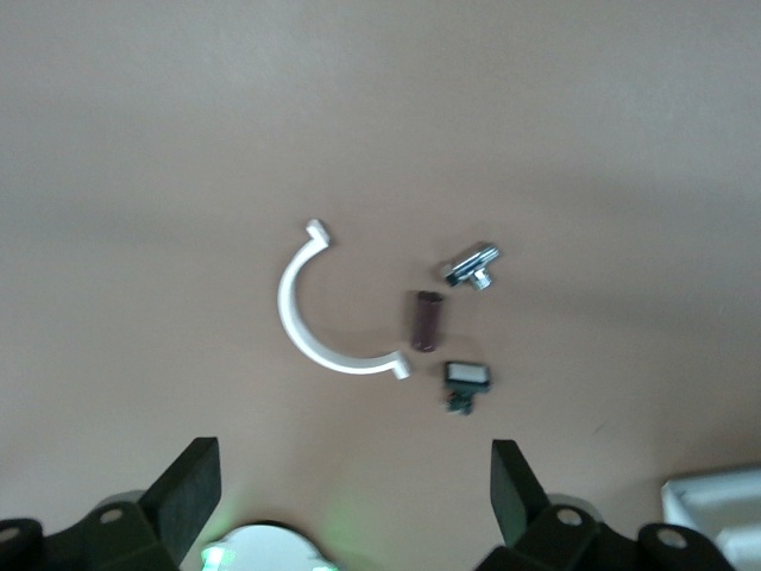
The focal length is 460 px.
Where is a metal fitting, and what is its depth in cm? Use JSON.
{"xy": [469, 268], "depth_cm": 47.0}
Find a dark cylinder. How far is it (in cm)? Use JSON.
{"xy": [429, 302], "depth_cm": 47.7}
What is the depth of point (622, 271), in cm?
47.6
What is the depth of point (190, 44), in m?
0.431
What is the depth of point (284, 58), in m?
0.429
